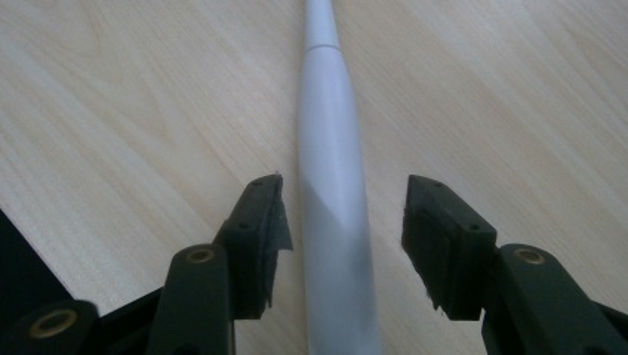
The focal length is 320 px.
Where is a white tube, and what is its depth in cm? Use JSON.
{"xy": [342, 329], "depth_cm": 11.1}
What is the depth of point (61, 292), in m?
0.12
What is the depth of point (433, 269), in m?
0.08
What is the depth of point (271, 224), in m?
0.09
